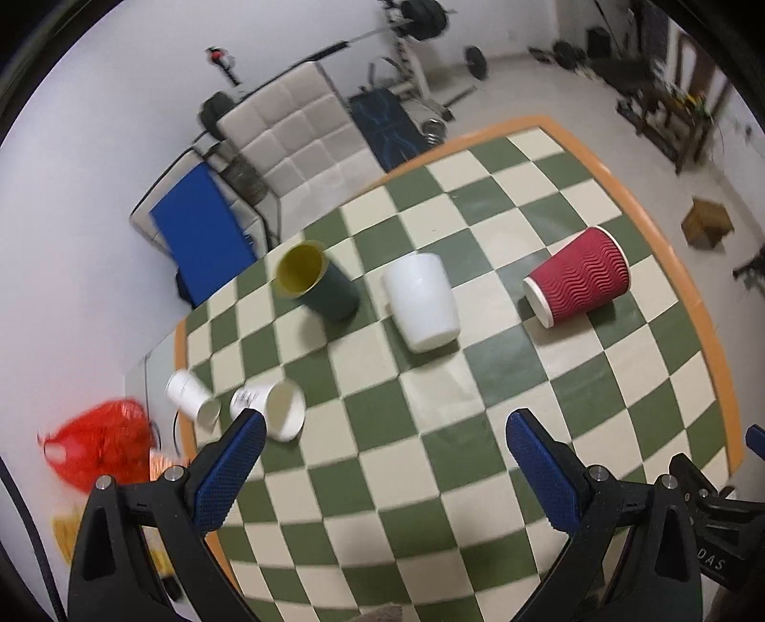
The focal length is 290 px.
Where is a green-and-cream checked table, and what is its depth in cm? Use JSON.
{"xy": [478, 393], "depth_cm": 30.6}
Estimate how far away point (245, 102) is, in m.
0.670
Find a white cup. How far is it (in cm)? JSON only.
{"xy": [423, 302], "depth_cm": 29.3}
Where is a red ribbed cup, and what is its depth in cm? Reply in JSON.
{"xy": [579, 283], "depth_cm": 24.2}
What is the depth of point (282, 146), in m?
0.845
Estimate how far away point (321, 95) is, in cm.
72.7
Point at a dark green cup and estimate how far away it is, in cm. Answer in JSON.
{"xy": [316, 287], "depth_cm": 30.1}
